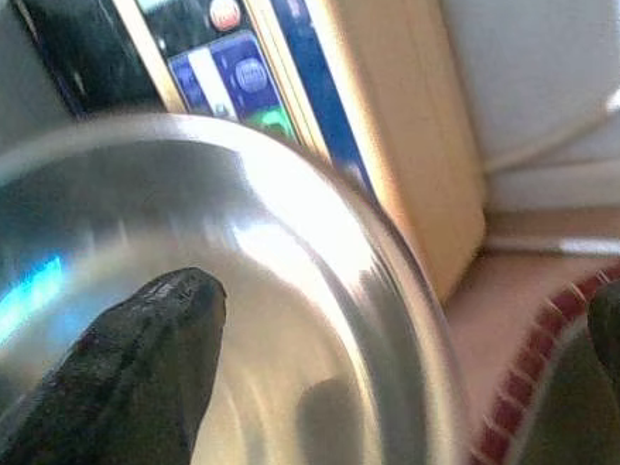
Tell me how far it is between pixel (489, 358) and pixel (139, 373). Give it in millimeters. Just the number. 259
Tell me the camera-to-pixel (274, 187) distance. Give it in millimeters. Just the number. 137
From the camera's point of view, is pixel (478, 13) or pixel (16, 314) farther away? pixel (478, 13)
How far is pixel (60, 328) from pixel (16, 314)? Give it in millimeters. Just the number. 14
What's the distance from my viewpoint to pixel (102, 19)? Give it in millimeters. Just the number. 345
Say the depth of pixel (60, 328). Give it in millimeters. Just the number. 164
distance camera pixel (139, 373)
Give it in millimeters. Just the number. 67
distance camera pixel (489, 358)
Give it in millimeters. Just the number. 293
